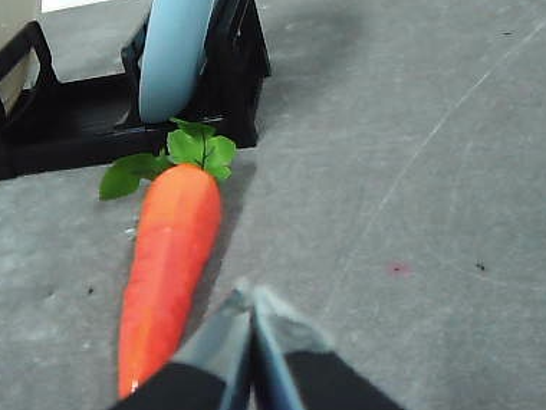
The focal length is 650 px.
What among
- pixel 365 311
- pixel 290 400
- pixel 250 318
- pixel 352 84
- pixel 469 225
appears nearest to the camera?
pixel 290 400

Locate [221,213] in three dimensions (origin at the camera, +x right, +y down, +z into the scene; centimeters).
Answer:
(-2.9, 0.5, 36.7)

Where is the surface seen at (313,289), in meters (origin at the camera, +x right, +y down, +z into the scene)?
(0.019, 0.039, 0.304)

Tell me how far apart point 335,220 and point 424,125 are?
0.098m

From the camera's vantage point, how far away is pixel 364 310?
28.7 centimetres

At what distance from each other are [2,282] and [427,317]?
22.8 cm

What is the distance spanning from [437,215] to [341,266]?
0.057m

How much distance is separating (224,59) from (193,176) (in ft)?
0.301

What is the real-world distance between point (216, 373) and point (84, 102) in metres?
0.448

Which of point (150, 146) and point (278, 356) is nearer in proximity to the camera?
point (278, 356)

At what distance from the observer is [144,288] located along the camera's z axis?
28.9cm

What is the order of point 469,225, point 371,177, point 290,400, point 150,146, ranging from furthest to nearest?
point 150,146 → point 371,177 → point 469,225 → point 290,400

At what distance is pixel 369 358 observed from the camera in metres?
0.265

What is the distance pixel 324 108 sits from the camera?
44.1 centimetres

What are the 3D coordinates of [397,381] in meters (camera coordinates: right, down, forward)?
(0.048, 0.068, 0.254)

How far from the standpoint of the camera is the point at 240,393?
0.361ft

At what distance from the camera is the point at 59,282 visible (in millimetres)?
346

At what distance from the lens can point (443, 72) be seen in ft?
1.457

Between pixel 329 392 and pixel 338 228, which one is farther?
pixel 338 228

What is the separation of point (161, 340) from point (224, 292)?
0.162 ft

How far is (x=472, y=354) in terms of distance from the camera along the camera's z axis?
10.09 inches

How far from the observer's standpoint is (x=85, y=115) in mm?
493

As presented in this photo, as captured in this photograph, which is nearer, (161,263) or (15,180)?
(161,263)
